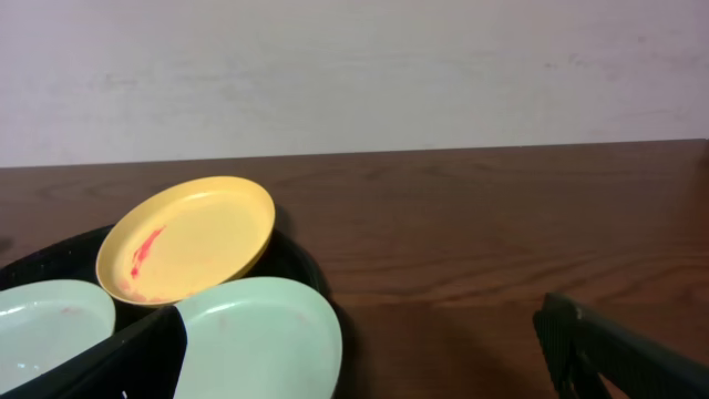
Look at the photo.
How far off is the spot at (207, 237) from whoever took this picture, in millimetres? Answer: 400
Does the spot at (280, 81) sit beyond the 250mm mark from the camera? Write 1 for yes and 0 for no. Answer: 1
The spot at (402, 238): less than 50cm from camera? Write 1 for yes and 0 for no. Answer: 1
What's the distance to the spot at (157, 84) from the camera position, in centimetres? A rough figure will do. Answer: 58
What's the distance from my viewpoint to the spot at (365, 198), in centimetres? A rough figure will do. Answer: 49
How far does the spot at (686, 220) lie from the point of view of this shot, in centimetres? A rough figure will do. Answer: 40
